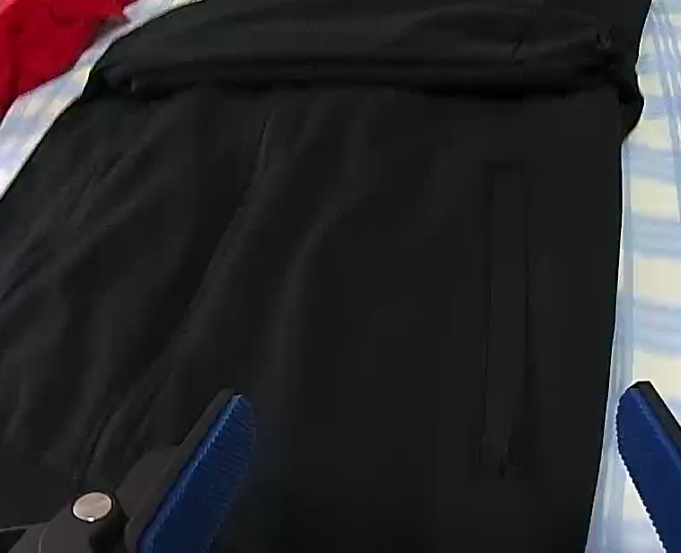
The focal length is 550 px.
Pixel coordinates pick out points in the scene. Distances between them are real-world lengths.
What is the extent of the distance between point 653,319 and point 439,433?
11.5cm

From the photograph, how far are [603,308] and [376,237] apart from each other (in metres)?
0.115

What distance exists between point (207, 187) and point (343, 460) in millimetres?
202

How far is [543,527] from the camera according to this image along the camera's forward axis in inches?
6.99

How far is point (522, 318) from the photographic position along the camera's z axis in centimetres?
22.9

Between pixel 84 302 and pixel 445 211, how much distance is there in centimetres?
21.9

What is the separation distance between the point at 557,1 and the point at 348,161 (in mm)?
237

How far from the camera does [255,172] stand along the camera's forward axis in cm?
33.8

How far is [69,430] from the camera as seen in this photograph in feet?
0.844

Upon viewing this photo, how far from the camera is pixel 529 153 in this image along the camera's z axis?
10.82 inches

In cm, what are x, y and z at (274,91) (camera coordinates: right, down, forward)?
(-5.1, -13.4, 38.7)

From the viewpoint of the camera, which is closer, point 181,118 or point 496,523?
point 496,523

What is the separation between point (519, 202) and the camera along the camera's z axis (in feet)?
0.855

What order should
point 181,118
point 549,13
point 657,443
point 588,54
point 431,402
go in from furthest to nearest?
point 181,118 > point 549,13 > point 588,54 > point 431,402 > point 657,443

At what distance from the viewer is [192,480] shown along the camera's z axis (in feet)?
0.298

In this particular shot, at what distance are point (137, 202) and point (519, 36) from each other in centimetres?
28.4

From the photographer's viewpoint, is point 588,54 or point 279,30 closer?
point 588,54

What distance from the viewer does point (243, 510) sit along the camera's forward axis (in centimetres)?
21.2

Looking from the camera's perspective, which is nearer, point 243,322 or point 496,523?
point 496,523

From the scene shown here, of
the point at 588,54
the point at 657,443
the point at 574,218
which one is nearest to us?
the point at 657,443

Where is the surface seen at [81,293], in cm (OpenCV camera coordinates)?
(-16.2, 1.2, 31.6)

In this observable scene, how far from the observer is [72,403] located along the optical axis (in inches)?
10.56

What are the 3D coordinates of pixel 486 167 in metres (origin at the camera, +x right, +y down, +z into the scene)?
(0.076, -0.057, 0.279)
